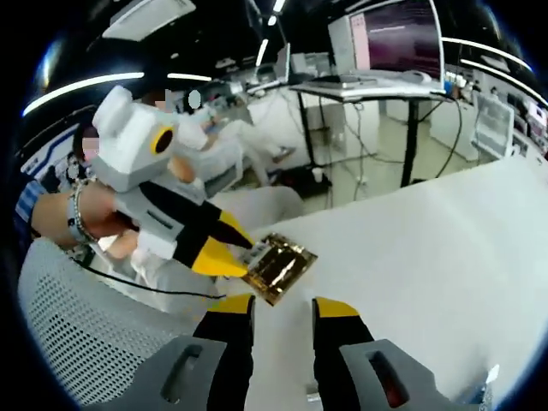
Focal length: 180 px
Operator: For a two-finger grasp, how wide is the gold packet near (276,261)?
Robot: 0.058m
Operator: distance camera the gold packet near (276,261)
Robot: 0.166m
